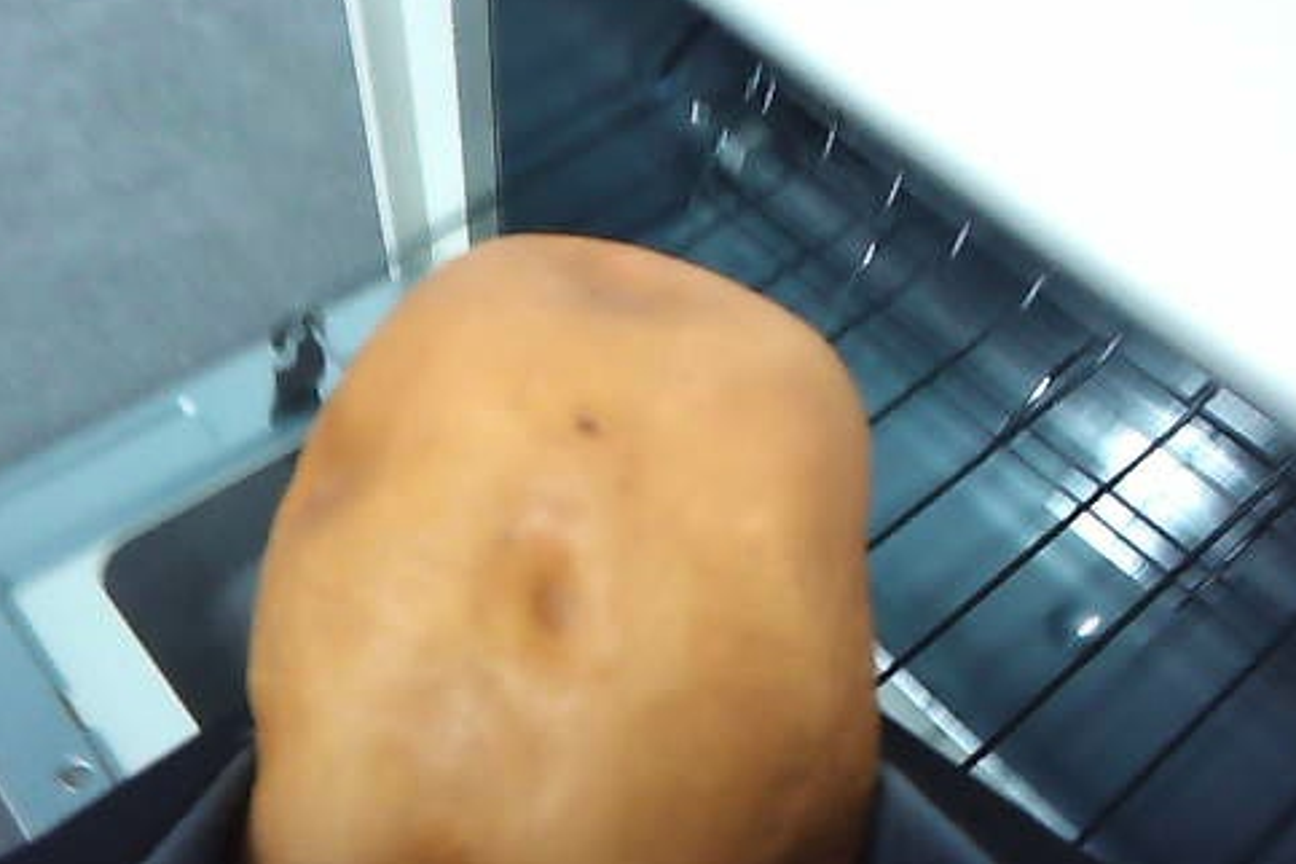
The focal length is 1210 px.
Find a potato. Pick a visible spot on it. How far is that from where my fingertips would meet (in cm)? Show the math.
Where the fingertips would meet: at (567, 725), depth ≈ 13.4 cm
Potato: at (562, 696), depth ≈ 8.7 cm
Ahead = object depth - fingertip depth = 8.7 - 13.4 = -4.7 cm
Right of the fingertips ≈ 0.0 cm
Down from the fingertips ≈ -1.1 cm
Distance = sqrt(ahead^2 + right^2 + down^2) = sqrt((-4.7)^2 + 0.0^2 + (-1.1)^2) = 4.8 cm
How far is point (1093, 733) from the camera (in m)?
0.287
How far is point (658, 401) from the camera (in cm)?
9.6
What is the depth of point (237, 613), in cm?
33.2
